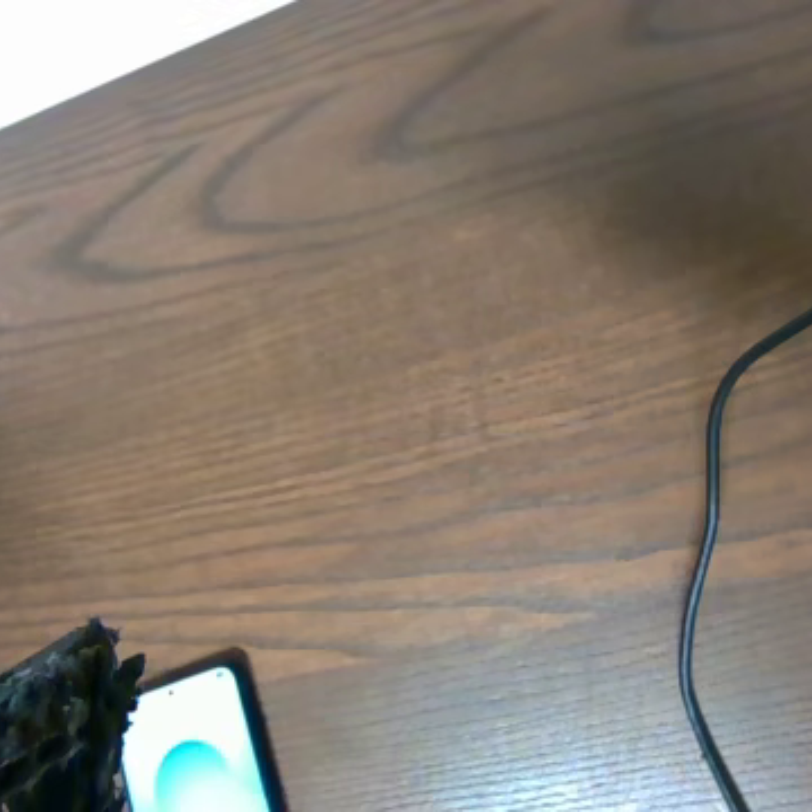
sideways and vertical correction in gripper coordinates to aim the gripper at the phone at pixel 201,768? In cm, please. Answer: Left: 12.1cm / down: 22.2cm.
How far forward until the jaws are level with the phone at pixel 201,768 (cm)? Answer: ~16.3cm.
